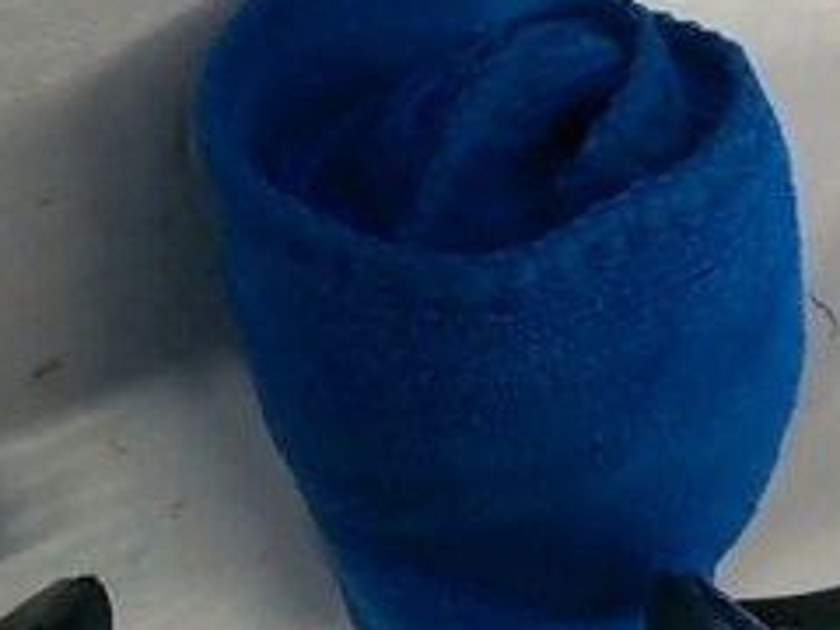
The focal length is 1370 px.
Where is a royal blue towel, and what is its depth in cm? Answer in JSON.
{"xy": [516, 267], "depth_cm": 12.6}
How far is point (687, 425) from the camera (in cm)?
14.3
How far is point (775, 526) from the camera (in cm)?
32.0
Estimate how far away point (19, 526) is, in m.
0.155
